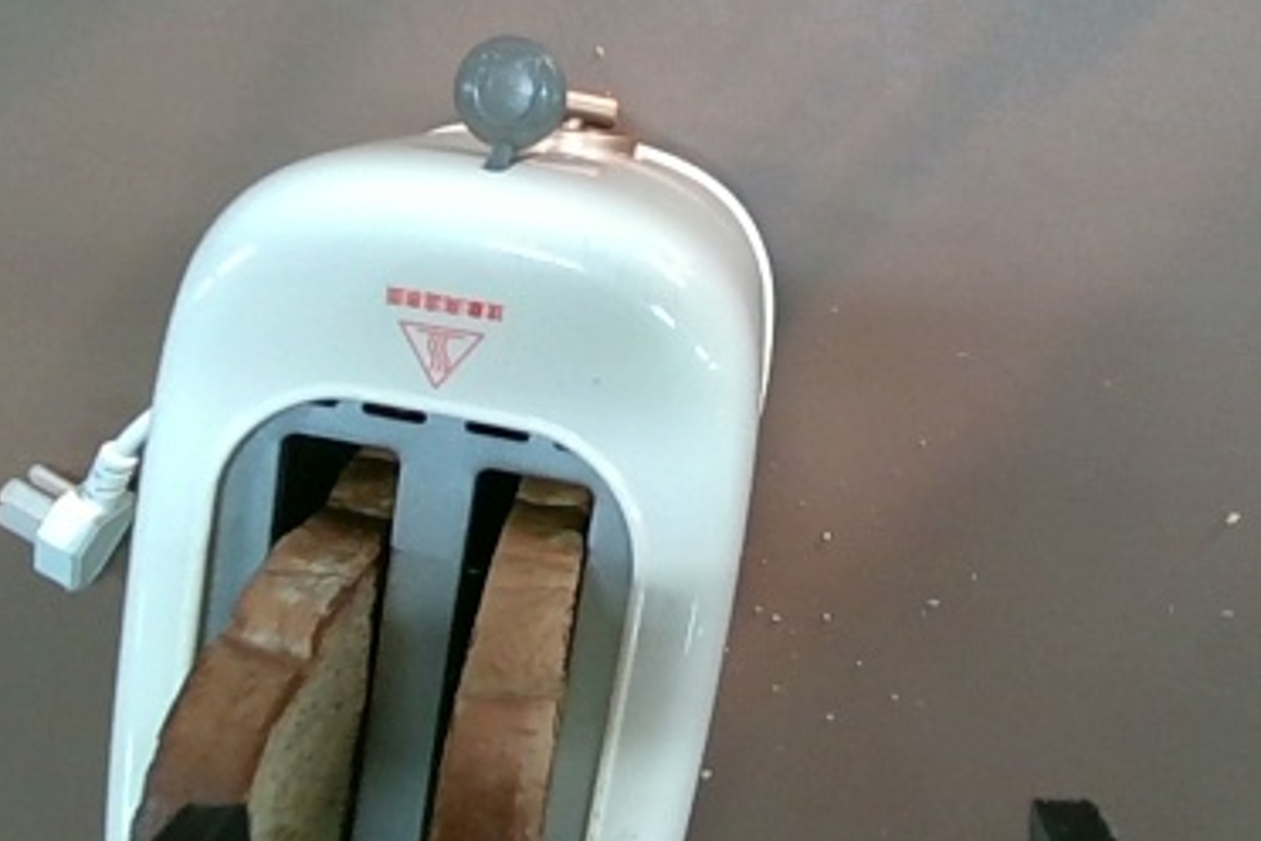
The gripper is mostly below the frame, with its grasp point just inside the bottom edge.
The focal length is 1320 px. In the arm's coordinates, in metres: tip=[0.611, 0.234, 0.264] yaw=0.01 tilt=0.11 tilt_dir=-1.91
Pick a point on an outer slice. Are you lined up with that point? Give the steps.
Outer slice: pixel (286, 740)
Where the gripper would land: (701, 523)
Error right in the picture ≈ -0.072 m
Error up in the picture ≈ -0.022 m
Picture right, in the arm's axes = (cos(yaw), sin(yaw)) = (cos(0.01), sin(0.01)) = (1.000, 0.010)
Picture up, in the arm's axes = (-sin(yaw), cos(yaw)) = (-0.010, 1.000)
Move = error right · picture right + error up · picture up = -0.072 · (1.000, 0.010) + (-0.022) · (-0.010, 1.000) = (-0.072, -0.023) m
New position = tip + move = (0.611, 0.234) + (-0.072, -0.023) = (0.539, 0.211) m
Length of the move = √((-0.072)² + (-0.023)²) = 0.076 m
Lined up (within 0.02 m)? 0.076 ≥ 0.02, so no
